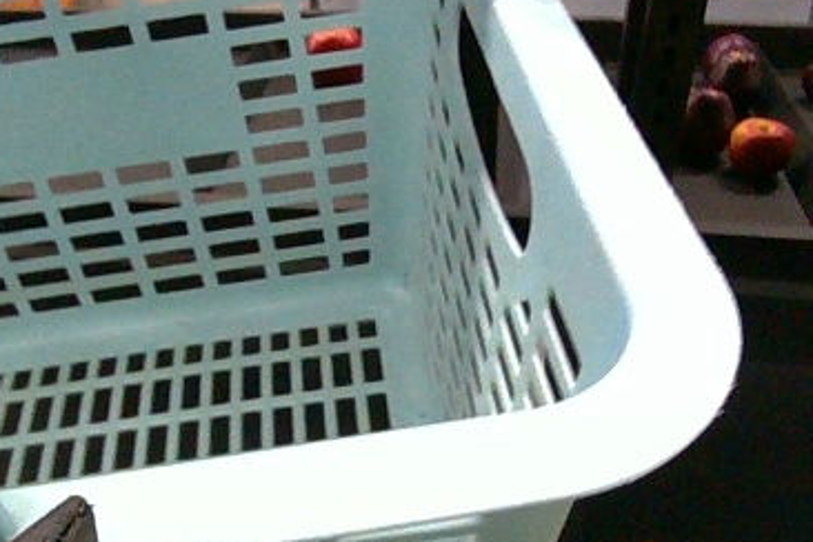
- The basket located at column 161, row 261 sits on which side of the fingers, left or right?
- Left
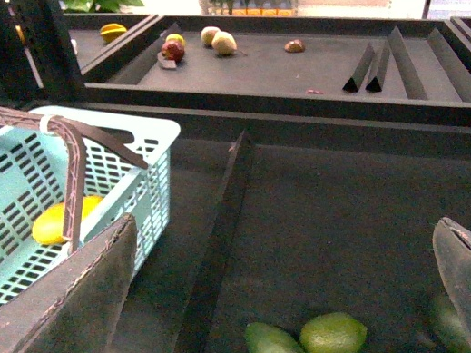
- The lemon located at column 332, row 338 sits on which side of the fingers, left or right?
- Right
